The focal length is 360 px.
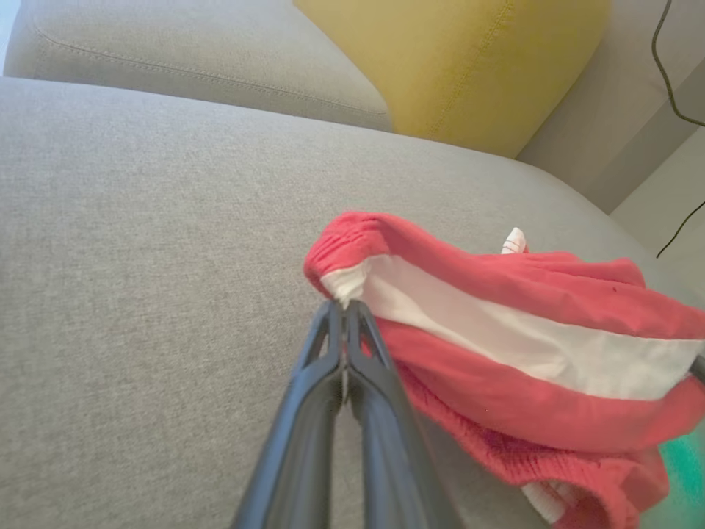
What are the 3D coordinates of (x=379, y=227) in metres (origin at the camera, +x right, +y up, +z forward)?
(0.009, 0.012, 0.116)

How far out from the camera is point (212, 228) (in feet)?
0.647

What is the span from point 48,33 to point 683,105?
1006mm

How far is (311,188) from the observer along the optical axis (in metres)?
0.265

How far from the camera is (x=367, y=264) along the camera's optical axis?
114 millimetres

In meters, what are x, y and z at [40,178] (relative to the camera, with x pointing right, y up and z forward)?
(-0.159, 0.044, 0.176)

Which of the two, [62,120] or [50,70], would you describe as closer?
[62,120]

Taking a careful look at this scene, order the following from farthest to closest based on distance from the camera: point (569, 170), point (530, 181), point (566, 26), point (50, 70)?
point (569, 170) → point (566, 26) → point (530, 181) → point (50, 70)

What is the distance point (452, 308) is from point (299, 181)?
0.568 feet

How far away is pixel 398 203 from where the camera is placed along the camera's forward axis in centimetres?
29.8

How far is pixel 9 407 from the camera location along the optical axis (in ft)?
0.352

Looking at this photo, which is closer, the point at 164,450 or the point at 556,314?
the point at 164,450

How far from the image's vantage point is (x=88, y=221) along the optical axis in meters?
0.169

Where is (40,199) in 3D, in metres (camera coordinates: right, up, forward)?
(-0.151, 0.032, 0.167)

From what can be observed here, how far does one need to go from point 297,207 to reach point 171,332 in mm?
121

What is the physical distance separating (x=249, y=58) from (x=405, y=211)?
0.383 metres

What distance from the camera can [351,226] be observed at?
4.52 inches

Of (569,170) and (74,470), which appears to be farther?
(569,170)

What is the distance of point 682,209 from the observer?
0.793m

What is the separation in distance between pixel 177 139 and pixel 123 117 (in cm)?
3.9

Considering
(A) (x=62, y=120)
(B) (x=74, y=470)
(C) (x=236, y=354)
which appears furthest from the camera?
(A) (x=62, y=120)

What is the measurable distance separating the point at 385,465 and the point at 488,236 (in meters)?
0.292

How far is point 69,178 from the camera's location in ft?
0.602
